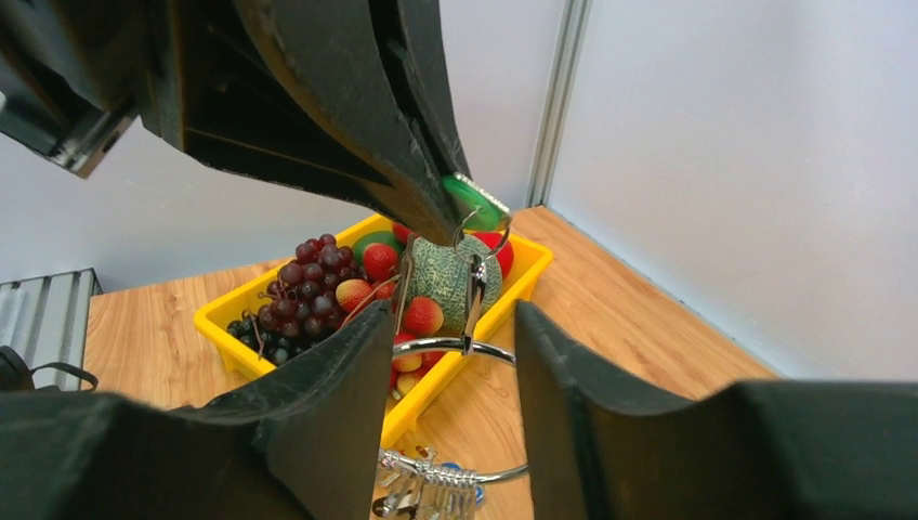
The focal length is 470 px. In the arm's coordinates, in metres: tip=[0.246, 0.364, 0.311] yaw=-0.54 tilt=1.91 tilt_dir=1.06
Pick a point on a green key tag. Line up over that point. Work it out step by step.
Green key tag: pixel (473, 199)
Where the gripper would land: (435, 313)
Error right in the image ≈ 0.008 m
Error up in the image ≈ -0.007 m (measured parallel to the ground, though from here the point appears above the landing spot)
Image right, in the arm's axes = (cos(yaw), sin(yaw)) = (cos(-0.54), sin(-0.54)) = (0.858, -0.514)
Image up, in the arm's axes = (-sin(yaw), cos(yaw)) = (0.514, 0.858)
Move = error right * image right + error up * image up = 0.008 * (0.858, -0.514) + (-0.007) * (0.514, 0.858) = (0.003, -0.010) m
New position = tip + move = (0.246, 0.364) + (0.003, -0.010) = (0.249, 0.354) m
Distance to move = sqrt(0.003^2 + (-0.010)^2) = 0.010 m
Lined up before moving (within 0.02 m)? 0.010 < 0.02, so yes
